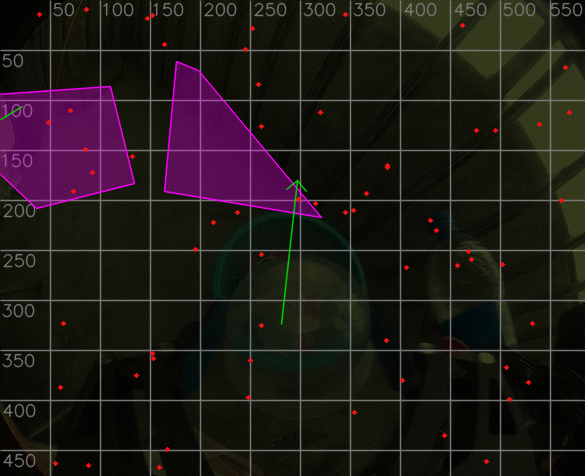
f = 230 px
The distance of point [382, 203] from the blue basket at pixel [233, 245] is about 47.1 centimetres.
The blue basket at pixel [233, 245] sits 32.4 centimetres from the camera.
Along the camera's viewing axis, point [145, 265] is 44.3 centimetres out.
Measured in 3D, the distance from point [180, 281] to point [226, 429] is 36.3 centimetres.
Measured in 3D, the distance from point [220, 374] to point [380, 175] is 63.4 centimetres.
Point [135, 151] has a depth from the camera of 52.5 centimetres.
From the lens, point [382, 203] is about 61.5 centimetres away.
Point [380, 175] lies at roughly 55.8 centimetres from the camera.
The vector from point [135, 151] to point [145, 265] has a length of 37.6 centimetres.
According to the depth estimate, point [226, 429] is 36.5 centimetres from the camera.
